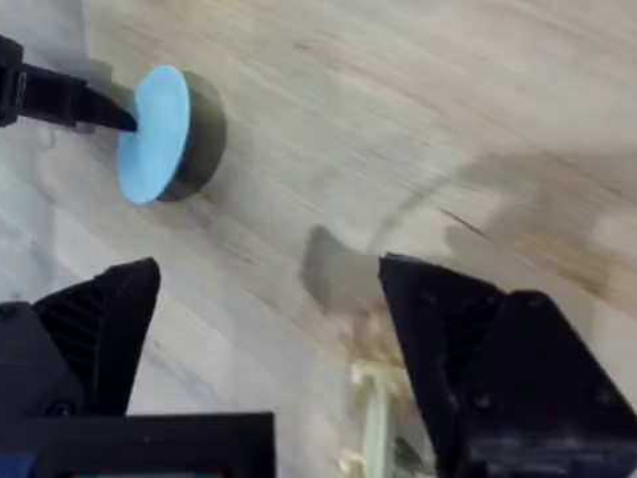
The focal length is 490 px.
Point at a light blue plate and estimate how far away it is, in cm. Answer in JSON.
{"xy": [149, 154], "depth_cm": 40.7}
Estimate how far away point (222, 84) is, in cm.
40.6
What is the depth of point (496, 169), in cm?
33.1
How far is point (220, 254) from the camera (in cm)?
41.3
